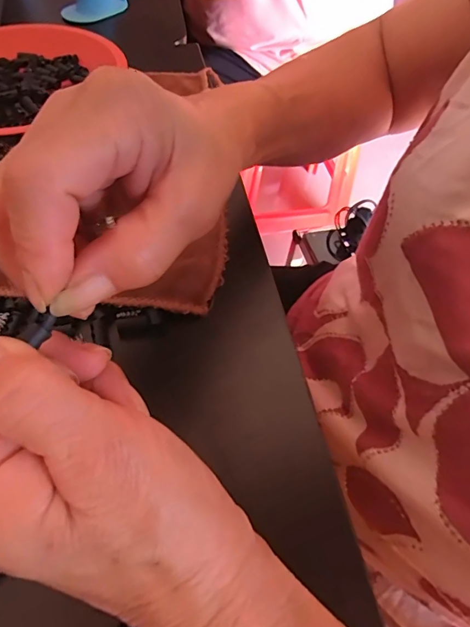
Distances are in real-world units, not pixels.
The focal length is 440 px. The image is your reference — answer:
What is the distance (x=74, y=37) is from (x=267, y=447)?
427mm

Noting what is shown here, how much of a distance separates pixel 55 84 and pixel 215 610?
410 mm

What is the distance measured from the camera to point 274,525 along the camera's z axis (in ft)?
1.19

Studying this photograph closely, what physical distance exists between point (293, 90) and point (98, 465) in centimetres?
21.3

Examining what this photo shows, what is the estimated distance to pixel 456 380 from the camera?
211 millimetres

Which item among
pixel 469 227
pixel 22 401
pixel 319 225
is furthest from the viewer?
pixel 319 225

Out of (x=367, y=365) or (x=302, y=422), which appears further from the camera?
(x=302, y=422)

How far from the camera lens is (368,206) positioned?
87.0 cm

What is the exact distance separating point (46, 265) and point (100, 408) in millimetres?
45

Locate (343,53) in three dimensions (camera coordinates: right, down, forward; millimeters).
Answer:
(78, -185, 293)

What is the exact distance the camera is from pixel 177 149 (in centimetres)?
14.6

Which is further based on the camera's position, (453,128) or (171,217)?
(453,128)

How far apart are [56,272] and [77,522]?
0.228 ft

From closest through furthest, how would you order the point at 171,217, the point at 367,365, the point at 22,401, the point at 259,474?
the point at 22,401 → the point at 171,217 → the point at 367,365 → the point at 259,474

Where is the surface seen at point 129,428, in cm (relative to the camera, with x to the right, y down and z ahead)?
(-3.2, 3.3, 13.6)

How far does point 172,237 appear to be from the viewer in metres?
0.15

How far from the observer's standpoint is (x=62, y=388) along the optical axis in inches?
5.14

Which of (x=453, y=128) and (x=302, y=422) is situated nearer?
(x=453, y=128)

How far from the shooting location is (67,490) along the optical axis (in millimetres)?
125

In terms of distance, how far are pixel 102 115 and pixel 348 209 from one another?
80.7 centimetres

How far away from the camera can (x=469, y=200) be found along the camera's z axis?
20.4 centimetres

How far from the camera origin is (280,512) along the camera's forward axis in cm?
36.5

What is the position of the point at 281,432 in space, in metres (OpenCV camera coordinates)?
(0.036, 0.093, 0.381)
